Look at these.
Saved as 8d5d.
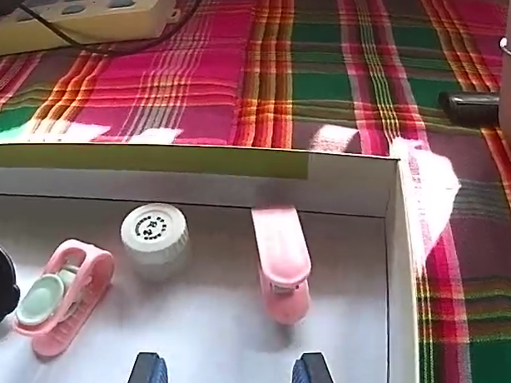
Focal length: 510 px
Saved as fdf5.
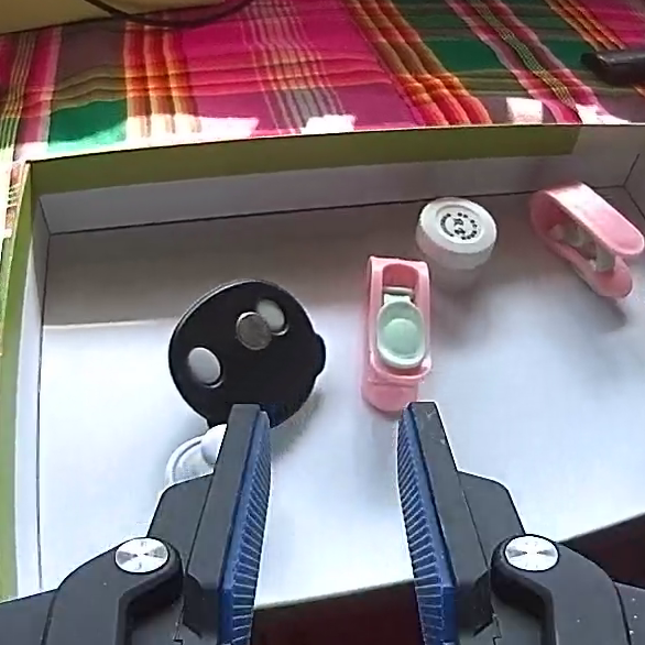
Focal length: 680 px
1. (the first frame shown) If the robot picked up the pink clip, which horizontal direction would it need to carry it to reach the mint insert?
Left
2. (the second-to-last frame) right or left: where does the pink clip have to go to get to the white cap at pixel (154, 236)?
Left
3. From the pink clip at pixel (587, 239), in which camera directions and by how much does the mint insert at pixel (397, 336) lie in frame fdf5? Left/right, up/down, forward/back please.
Left by 3 inches, down by 1 inch, back by 2 inches
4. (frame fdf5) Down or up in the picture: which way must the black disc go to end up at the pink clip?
Up
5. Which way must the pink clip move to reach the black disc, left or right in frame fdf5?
Left
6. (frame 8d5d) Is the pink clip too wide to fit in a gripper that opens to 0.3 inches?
Yes
